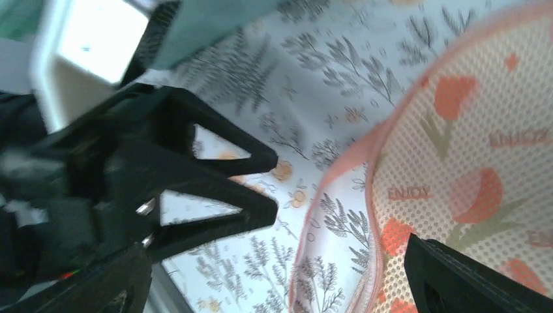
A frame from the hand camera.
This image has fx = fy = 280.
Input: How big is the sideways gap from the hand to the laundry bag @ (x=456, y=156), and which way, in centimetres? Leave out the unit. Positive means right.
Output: 9.0
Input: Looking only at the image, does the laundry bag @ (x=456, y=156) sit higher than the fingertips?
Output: yes
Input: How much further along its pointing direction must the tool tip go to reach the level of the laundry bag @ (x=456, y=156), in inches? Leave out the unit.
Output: 2.5
